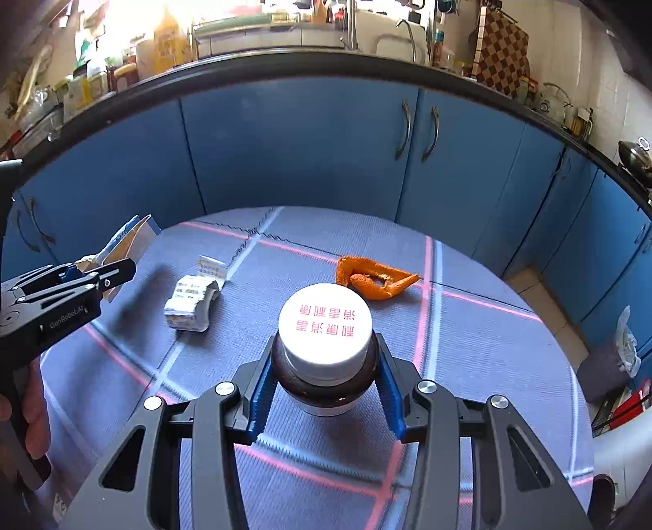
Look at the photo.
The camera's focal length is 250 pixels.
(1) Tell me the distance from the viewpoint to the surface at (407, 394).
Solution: Around 72 mm.
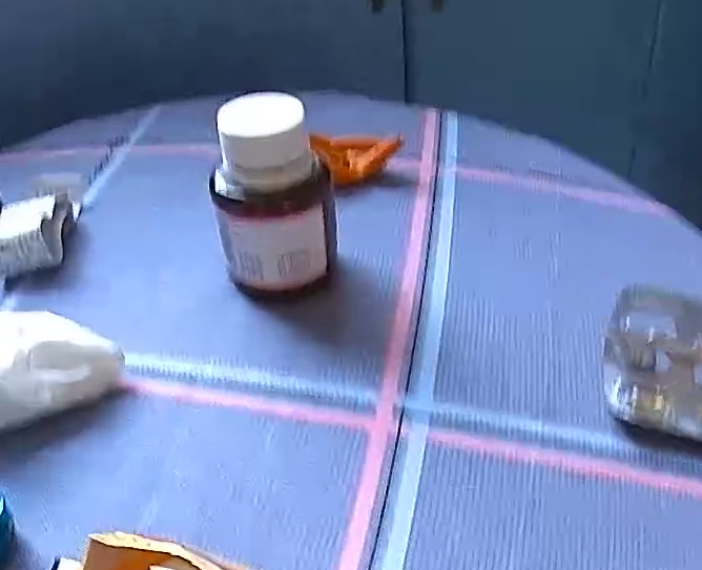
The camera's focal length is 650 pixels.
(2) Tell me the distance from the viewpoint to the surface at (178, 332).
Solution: Around 233 mm.
